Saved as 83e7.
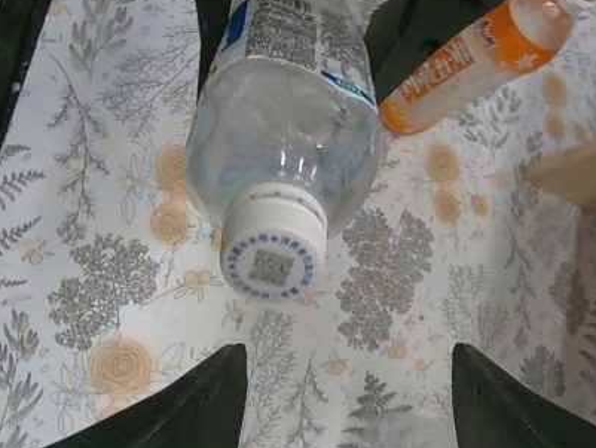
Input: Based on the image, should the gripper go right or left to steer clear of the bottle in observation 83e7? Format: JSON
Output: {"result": "left"}
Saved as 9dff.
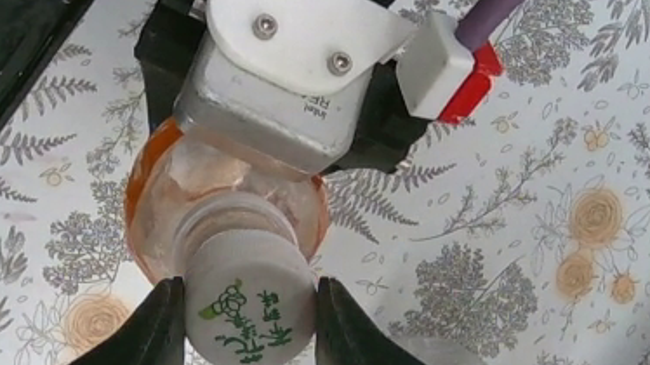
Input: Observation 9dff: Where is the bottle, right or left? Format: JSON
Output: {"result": "left"}
